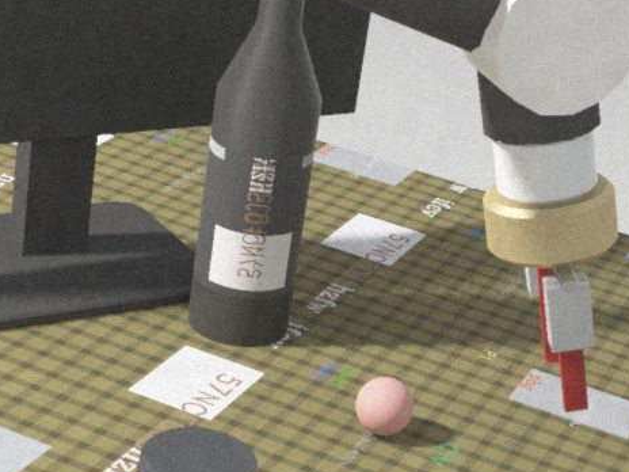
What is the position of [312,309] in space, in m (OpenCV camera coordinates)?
(-0.002, 0.058, 1.380)

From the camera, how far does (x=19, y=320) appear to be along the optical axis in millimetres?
1284

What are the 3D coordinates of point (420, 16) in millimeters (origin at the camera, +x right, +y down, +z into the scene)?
(58, -120, 967)

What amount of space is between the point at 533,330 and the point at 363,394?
0.24m

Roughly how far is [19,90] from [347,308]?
0.31m

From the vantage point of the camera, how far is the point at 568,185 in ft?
3.40

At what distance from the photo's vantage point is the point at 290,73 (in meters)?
1.24

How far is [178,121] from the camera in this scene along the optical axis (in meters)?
1.39

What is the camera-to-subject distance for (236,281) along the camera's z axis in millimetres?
1287

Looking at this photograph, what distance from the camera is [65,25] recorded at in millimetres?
1295

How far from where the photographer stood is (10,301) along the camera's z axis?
1301 mm

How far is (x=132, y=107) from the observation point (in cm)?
135.7

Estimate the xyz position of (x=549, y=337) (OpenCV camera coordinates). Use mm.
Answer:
(141, 60, 1056)

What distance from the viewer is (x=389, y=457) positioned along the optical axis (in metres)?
1.19
